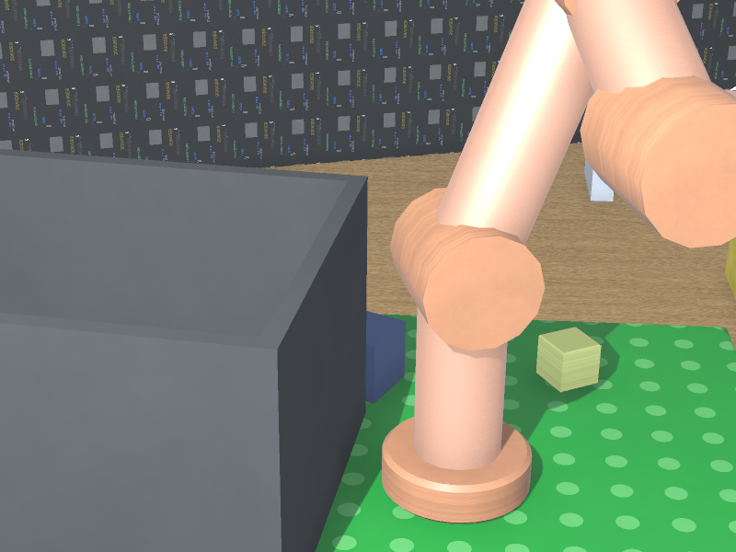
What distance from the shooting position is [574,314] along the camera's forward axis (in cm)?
344.2

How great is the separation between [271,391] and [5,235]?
422mm

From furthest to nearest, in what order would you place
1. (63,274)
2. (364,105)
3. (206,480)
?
(364,105) > (63,274) > (206,480)

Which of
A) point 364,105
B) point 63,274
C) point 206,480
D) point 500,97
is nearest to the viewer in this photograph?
point 206,480

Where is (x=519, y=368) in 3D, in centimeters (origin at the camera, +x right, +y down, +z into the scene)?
(14.0, 8.6, 125.3)

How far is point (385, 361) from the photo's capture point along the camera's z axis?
1.19m

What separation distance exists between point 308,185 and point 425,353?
17.5cm

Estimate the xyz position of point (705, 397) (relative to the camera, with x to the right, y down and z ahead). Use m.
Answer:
(0.300, 0.109, 1.207)

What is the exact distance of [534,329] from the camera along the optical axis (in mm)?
1324

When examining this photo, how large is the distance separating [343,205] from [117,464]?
27.3 cm

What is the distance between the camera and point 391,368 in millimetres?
1208

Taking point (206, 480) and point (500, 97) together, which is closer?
point (206, 480)

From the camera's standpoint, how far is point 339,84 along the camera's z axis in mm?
4325

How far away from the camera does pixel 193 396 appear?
0.84 meters

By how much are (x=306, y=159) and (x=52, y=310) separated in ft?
10.68

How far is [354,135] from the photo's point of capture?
14.472 feet

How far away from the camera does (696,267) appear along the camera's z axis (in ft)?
12.17

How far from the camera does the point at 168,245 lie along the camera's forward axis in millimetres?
1128

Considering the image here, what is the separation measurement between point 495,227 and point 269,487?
9.67 inches

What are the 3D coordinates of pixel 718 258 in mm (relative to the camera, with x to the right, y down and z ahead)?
(975, -50, 3766)

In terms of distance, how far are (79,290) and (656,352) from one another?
538 mm

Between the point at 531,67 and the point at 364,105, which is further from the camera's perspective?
the point at 364,105

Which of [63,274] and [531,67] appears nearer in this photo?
[531,67]
